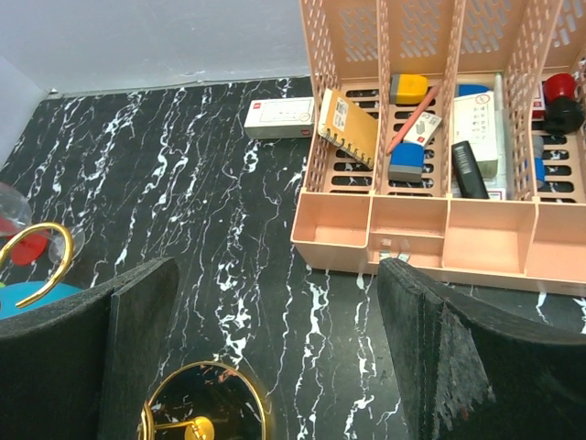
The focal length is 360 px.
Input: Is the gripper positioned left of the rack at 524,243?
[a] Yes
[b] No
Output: [a] Yes
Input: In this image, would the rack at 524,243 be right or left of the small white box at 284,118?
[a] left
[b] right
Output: [b] right
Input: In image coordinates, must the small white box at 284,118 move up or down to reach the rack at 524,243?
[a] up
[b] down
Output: [b] down
